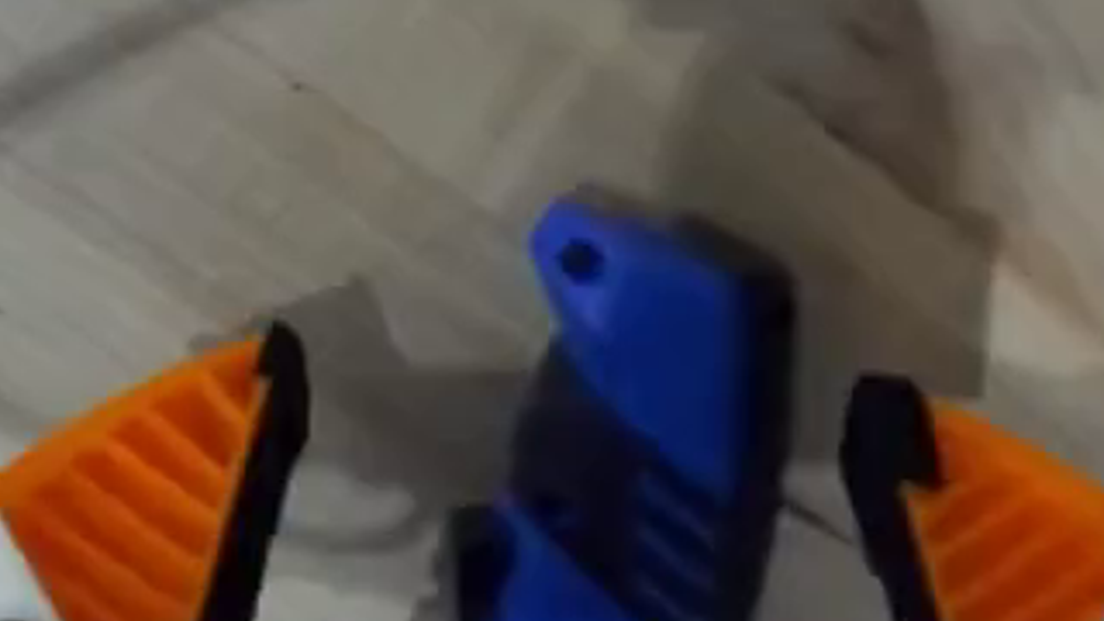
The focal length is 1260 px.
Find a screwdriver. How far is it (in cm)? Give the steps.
Position in the image: (633, 546)
Edges: (460, 556), (750, 620)
Apparent span = sqrt((750 - 460)**2 + (620 - 556)**2) = 297 px
Actual span ~ 5.0 cm
Depth = focal length * actual span / apparent span = 1260 * 5.0 / 297 = 21.2 cm
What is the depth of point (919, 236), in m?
0.22
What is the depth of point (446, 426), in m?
0.23
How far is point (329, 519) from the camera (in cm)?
23.8
